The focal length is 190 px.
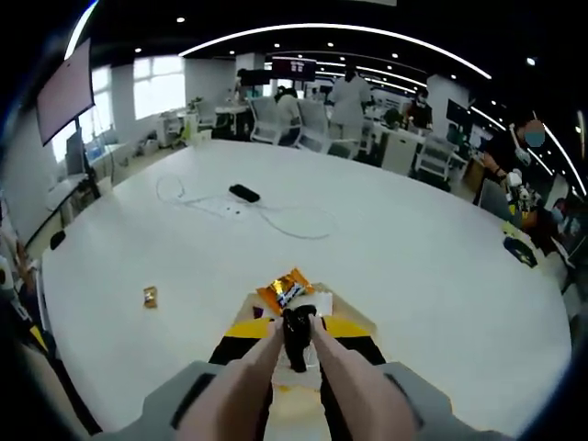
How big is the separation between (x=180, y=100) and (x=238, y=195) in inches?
211.95

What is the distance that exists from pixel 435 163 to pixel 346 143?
1.497m

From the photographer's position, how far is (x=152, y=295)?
0.867 ft

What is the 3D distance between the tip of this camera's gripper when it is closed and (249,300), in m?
0.168

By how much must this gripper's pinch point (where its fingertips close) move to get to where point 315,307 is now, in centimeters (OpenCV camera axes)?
(0.2, 0.4, 0.9)

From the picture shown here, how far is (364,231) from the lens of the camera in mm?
457

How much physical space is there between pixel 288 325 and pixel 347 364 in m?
0.062

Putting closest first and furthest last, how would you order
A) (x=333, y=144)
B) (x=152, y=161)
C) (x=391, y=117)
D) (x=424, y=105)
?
1. (x=333, y=144)
2. (x=391, y=117)
3. (x=424, y=105)
4. (x=152, y=161)

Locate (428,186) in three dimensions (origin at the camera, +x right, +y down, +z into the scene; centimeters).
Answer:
(61.9, -19.7, 75.2)

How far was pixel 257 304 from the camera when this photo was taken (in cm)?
26.6

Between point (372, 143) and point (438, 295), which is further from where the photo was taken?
point (372, 143)

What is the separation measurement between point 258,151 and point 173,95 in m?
4.974

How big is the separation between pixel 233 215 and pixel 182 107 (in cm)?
531.7

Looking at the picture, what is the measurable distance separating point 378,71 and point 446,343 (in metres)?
6.377

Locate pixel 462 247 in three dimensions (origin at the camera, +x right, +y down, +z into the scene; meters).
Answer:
(0.499, 0.059, 0.428)

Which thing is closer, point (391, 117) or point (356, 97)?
point (356, 97)

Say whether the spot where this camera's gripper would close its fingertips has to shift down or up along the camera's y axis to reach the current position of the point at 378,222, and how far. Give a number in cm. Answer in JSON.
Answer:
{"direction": "up", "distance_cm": 6.9}

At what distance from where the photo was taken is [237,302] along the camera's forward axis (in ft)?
0.952

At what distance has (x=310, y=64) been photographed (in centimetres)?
198.2

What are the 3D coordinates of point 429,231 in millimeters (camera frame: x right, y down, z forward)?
(389, 9, 477)

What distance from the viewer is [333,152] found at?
63.23 inches

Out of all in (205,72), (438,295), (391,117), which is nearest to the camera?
(438,295)

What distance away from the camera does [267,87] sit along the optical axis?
3.553 m

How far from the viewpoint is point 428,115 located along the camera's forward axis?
2582 mm

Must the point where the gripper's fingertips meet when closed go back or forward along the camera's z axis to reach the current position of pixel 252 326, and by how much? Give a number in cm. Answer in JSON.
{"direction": "back", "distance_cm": 3.7}

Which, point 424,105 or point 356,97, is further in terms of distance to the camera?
point 424,105

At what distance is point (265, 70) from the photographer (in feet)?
9.307
